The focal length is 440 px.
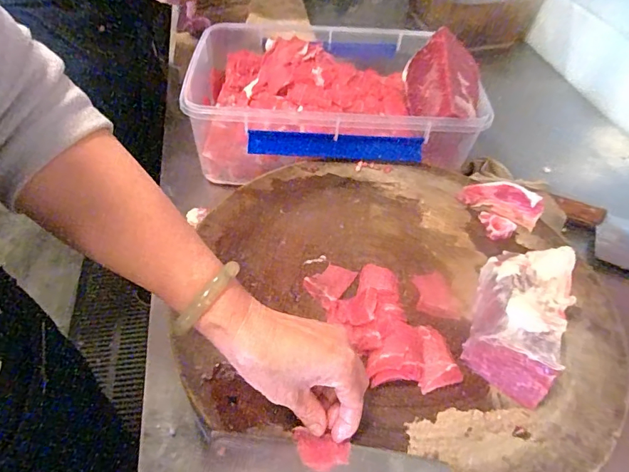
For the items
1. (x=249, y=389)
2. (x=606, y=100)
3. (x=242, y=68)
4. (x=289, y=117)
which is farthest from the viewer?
(x=606, y=100)

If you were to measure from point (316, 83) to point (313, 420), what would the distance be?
0.48 metres

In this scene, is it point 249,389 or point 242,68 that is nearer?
point 249,389

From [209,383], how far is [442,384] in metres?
0.20

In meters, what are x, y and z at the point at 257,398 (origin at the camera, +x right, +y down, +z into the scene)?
(-0.049, 0.139, 0.367)

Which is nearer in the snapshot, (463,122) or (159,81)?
(463,122)

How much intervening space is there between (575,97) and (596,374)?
2.275 ft

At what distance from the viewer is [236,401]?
0.36 m

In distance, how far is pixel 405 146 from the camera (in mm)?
602

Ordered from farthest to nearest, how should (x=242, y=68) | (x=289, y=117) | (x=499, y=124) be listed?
1. (x=499, y=124)
2. (x=242, y=68)
3. (x=289, y=117)

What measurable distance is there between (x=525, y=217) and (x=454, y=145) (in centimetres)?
14.3

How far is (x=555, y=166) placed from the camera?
2.490 feet

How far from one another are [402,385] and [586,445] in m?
0.15

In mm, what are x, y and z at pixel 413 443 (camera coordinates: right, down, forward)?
(79, 167, 350)

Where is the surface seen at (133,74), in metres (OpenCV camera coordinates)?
(-0.329, -0.291, 0.797)

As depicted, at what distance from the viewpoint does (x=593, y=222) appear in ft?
2.12

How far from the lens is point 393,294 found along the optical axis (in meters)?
0.44

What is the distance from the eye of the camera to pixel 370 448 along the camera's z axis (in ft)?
1.13

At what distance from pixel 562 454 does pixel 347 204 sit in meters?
0.33

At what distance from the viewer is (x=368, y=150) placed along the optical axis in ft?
1.98

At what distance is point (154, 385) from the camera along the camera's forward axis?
1.451ft

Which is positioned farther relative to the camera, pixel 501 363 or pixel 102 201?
pixel 501 363

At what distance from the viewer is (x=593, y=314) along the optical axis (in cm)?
46.1
